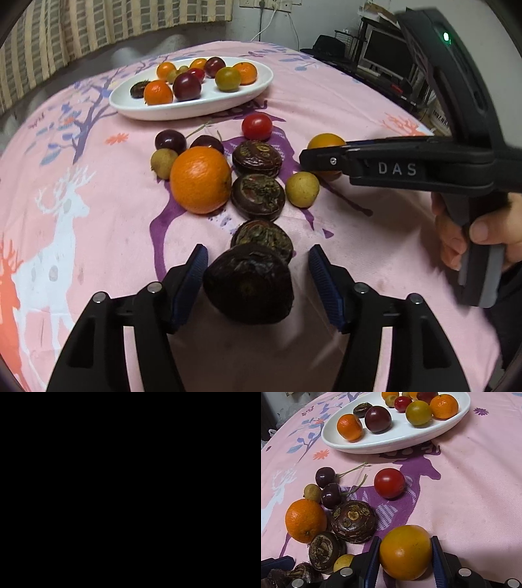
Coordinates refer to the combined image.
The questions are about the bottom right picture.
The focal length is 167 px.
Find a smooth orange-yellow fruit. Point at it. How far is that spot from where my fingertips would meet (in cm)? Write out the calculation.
Where the fingertips would meet: pixel (407, 544), depth ≈ 12.9 cm
Smooth orange-yellow fruit: pixel (405, 552), depth ≈ 9.7 cm
Forward = object depth - fingertip depth = 9.7 - 12.9 = -3.2 cm
Right of the fingertips ≈ -0.2 cm
Down from the fingertips ≈ -0.4 cm
Straight-line distance = √(forward² + right² + down²) = √((-3.2)² + (-0.2)² + (-0.4)²) = 3.2 cm
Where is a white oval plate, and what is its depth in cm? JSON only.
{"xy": [400, 439], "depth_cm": 16.8}
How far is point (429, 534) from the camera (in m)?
0.135
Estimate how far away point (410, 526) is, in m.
0.114
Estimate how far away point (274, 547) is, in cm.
16.2
